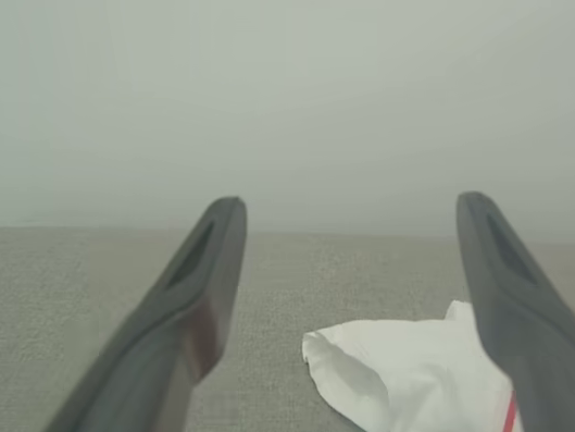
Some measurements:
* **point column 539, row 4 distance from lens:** 0.539 m
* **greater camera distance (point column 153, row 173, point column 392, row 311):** point column 153, row 173
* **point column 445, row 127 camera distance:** 0.609 m
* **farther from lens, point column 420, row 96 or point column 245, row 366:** point column 420, row 96
